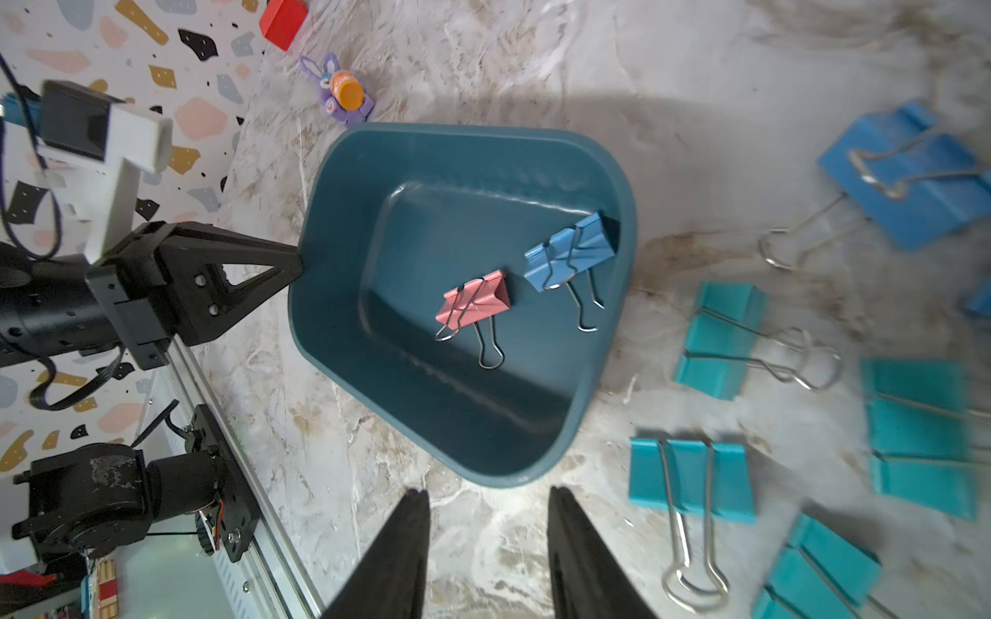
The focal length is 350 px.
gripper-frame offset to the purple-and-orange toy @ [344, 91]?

From the current fingertip position, the purple-and-orange toy @ [344, 91] is reached by moving 0.135 m left, 0.111 m up and 0.301 m forward.

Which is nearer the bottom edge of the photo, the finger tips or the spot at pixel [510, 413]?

The finger tips are nearer the bottom of the photo than the spot at pixel [510, 413].

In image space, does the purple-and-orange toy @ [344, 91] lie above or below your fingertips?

The purple-and-orange toy @ [344, 91] appears above the fingertips in the photo.

